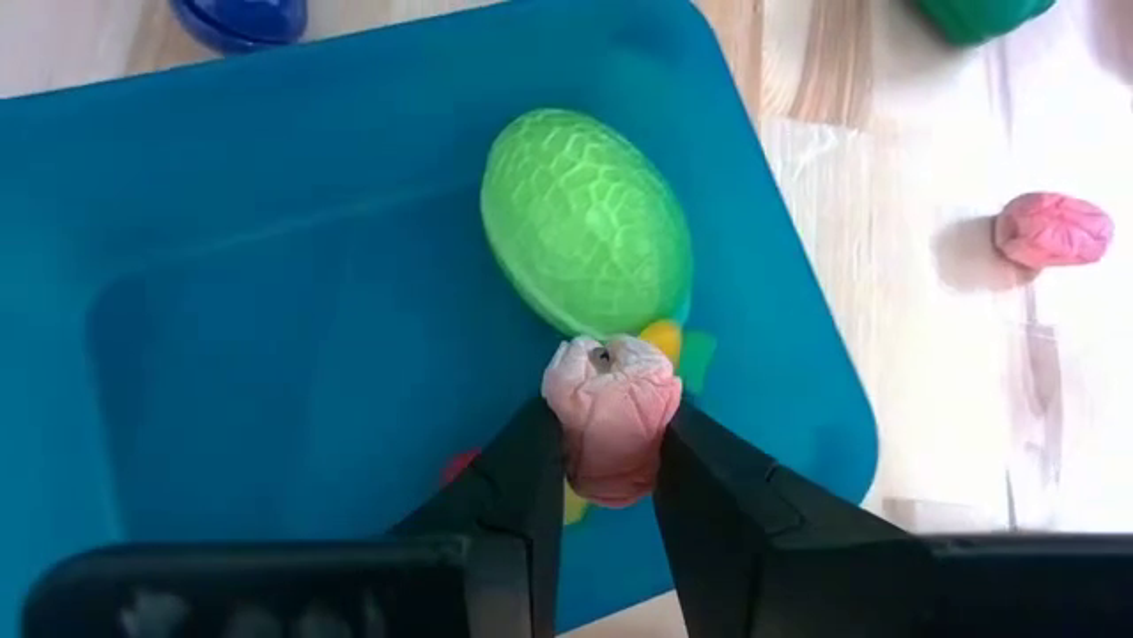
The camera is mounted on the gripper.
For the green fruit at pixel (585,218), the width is 4.6 cm.
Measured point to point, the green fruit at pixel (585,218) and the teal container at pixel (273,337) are 9.9 cm apart.
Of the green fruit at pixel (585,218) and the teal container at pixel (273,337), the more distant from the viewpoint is the teal container.
